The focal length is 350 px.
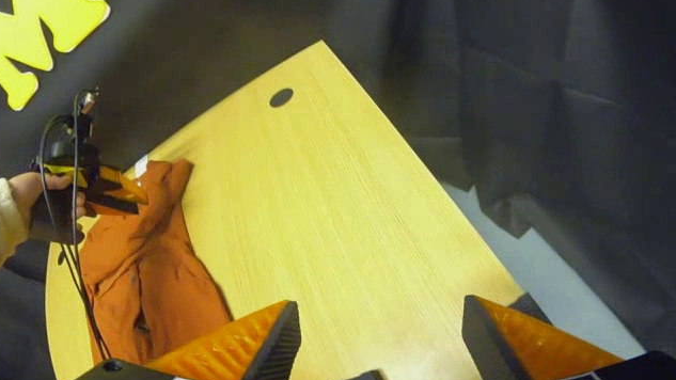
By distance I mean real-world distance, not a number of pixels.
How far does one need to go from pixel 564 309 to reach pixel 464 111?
0.80 metres

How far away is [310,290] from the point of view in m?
0.41

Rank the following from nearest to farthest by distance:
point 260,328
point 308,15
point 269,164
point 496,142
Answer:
point 260,328 < point 269,164 < point 308,15 < point 496,142

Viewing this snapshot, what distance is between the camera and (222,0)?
55.4cm

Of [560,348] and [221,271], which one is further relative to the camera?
[221,271]

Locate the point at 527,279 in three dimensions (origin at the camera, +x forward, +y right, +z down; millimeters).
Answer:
(983, 617, 353)

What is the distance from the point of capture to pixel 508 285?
30.8cm

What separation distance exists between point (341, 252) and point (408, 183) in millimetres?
132

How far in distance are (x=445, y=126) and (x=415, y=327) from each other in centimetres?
85.0

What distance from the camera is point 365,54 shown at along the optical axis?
0.79m

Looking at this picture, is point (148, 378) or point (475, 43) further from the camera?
point (475, 43)

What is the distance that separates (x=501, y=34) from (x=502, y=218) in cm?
71.3

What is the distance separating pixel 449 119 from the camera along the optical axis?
3.306ft

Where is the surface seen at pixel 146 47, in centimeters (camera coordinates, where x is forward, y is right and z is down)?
(56.5, -40.4, -31.5)

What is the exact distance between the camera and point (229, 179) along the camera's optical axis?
596mm

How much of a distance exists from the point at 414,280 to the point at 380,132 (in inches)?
10.01

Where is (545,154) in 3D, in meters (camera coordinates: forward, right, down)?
(0.744, 0.519, -0.095)

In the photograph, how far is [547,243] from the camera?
0.99 metres

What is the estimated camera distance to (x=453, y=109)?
0.97 m

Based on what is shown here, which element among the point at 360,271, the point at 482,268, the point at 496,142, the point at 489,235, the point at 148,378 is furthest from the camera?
the point at 489,235

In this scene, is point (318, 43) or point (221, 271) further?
point (318, 43)

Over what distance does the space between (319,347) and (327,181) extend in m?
0.26

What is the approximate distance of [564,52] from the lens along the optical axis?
0.51 metres
